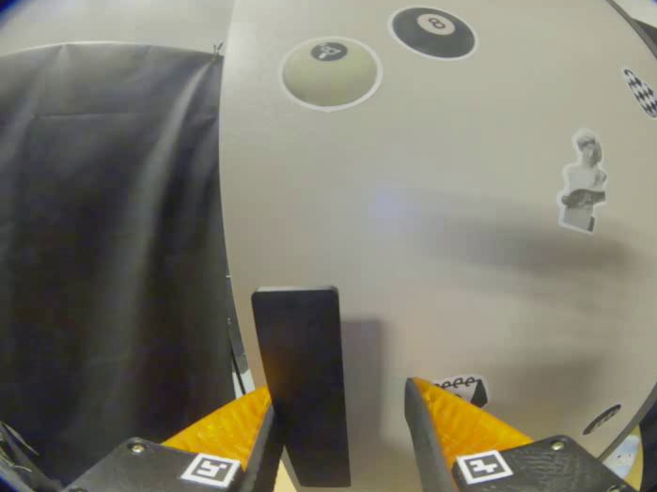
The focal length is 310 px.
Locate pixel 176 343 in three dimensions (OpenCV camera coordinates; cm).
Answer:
(-38.2, 26.5, 66.1)

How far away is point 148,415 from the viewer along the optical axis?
1.663 feet

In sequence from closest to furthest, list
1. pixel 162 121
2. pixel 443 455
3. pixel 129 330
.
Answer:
pixel 443 455, pixel 129 330, pixel 162 121

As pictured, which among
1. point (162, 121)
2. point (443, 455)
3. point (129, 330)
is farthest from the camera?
point (162, 121)

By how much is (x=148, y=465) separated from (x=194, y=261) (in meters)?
0.795

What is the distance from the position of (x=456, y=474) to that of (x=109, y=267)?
2.254ft

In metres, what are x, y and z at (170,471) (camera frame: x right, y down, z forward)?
(-0.046, 0.069, 0.053)

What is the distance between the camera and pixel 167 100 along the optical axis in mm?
682

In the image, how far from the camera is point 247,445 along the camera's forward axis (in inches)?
3.13

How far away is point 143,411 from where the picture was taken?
49.8 centimetres

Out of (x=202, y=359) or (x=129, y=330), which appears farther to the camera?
(x=202, y=359)

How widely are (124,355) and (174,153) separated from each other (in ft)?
1.881

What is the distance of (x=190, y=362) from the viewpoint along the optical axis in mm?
694

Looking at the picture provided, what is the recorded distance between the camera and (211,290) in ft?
2.742

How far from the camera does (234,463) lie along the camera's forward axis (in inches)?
2.48

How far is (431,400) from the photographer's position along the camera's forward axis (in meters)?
0.106

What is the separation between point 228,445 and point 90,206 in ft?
2.115

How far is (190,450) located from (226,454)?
1.3cm

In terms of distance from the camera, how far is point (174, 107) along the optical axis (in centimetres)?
70.5

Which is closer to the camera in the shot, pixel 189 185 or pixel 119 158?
pixel 119 158

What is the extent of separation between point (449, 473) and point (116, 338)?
67.7 centimetres

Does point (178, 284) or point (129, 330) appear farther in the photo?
point (178, 284)

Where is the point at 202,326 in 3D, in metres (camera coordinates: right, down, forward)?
(-0.349, 0.245, 0.771)
